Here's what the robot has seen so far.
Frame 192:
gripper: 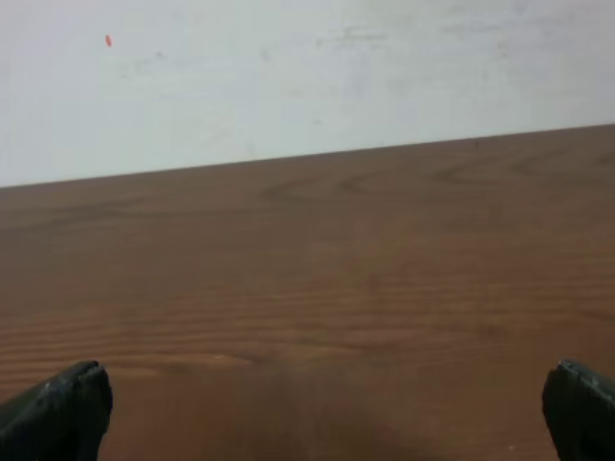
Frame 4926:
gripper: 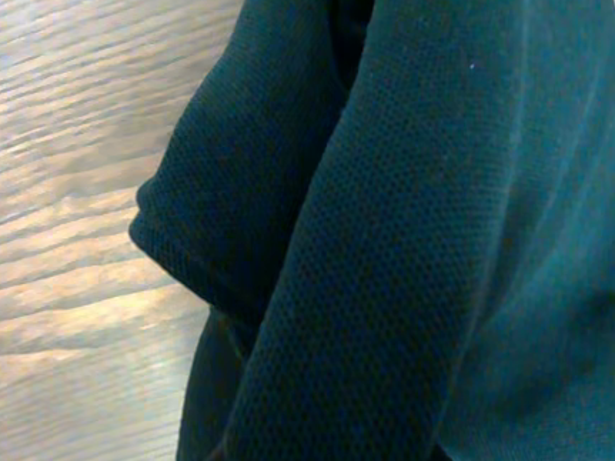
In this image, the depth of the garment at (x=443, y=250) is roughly 6.5 cm.
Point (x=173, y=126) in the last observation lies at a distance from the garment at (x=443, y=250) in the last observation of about 18.0 cm.
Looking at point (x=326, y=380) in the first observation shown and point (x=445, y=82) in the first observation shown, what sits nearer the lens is point (x=326, y=380) in the first observation shown.
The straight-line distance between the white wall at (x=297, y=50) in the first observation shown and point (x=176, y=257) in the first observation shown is 28.9 cm.
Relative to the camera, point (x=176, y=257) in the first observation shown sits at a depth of 44.6 cm.
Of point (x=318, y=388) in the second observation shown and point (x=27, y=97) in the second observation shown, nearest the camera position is point (x=318, y=388) in the second observation shown.
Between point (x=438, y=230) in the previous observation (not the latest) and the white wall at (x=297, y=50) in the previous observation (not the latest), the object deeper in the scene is the white wall at (x=297, y=50) in the previous observation (not the latest).
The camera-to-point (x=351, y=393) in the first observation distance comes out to 29.4 cm.
